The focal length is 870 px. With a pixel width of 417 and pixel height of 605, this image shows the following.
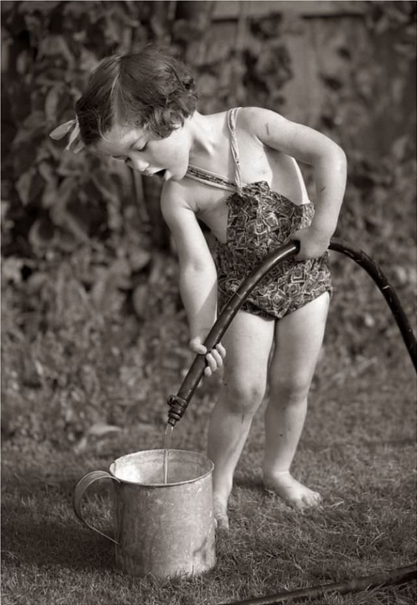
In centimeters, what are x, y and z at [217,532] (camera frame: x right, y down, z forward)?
(3, 70, 265)

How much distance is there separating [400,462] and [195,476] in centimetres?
96

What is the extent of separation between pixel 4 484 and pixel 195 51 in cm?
242

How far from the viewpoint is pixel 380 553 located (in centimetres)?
250

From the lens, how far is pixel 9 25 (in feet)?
13.2

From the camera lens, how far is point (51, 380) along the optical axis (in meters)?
3.93

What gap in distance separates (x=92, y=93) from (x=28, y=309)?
206cm

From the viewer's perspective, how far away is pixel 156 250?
4.55 meters

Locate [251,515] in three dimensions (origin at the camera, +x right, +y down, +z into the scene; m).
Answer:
(0.14, 0.68, 2.78)

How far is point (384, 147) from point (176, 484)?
3505 millimetres

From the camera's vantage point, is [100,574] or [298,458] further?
[298,458]

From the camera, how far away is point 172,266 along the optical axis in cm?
451

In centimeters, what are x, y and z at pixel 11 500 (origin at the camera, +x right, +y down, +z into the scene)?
(-67, 67, 297)

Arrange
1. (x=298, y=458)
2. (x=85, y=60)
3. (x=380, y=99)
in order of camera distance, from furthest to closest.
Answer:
(x=380, y=99) > (x=85, y=60) > (x=298, y=458)

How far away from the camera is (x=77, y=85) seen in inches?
152

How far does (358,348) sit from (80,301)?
57.2 inches

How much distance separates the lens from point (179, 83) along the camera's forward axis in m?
2.50

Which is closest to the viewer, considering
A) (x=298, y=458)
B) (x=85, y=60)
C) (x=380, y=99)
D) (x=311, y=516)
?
(x=311, y=516)

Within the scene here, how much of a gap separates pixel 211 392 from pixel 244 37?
79.6 inches

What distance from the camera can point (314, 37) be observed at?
5059mm

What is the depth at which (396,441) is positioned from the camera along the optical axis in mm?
3438

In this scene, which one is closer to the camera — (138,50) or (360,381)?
(138,50)

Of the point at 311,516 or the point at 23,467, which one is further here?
the point at 23,467
